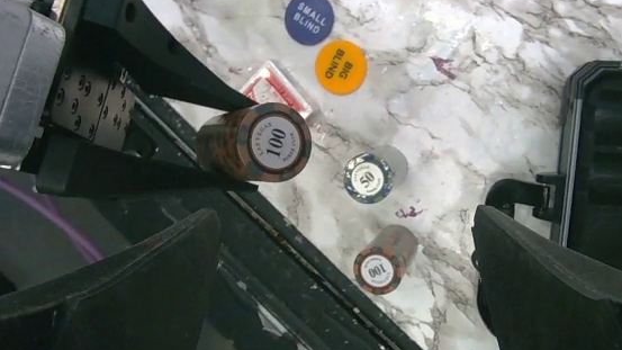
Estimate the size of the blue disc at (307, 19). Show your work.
Real size ≈ 4.7 cm
Opposite edges: (291, 36), (327, 0)
Apparent size = √((327 − 291)² + (36 − 0)²) = 51 px
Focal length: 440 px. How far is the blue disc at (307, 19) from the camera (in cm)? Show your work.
Distance = focal length × real size ÷ apparent size = 440 × 4.7 ÷ 51 = 40.5 cm
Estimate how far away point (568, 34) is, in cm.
35.3
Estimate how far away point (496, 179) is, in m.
0.38
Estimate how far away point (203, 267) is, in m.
0.13
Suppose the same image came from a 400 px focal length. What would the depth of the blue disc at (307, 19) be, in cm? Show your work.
Distance = focal length × real size ÷ apparent size = 400 × 4.7 ÷ 51 = 36.9 cm
